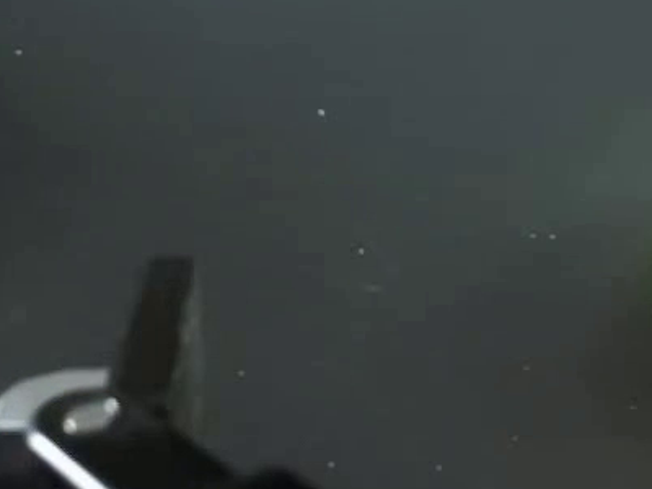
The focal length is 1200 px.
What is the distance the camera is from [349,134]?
47.7 cm

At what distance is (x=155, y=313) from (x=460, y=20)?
1.143 feet

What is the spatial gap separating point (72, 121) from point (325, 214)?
10.8 centimetres

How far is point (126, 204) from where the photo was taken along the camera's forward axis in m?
0.482

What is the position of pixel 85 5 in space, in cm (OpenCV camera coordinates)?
(-9.4, -9.3, 45.9)

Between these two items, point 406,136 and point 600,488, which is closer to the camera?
point 406,136

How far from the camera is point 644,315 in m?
0.502

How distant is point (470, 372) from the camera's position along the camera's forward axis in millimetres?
507

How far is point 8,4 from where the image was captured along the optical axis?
0.458 m

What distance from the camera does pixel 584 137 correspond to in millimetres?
480

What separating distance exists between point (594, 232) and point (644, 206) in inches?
0.90

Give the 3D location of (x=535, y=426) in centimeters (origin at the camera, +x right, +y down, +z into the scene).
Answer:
(8.9, 7.7, 51.5)

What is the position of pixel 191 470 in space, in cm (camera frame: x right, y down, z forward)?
(-1.2, 2.0, 10.7)

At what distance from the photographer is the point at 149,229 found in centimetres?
48.5

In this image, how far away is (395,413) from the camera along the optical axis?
0.511m

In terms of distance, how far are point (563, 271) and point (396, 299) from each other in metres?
0.069

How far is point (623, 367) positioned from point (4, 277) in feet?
0.853

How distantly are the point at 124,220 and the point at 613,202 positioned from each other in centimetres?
19.9

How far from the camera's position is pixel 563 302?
0.499 m
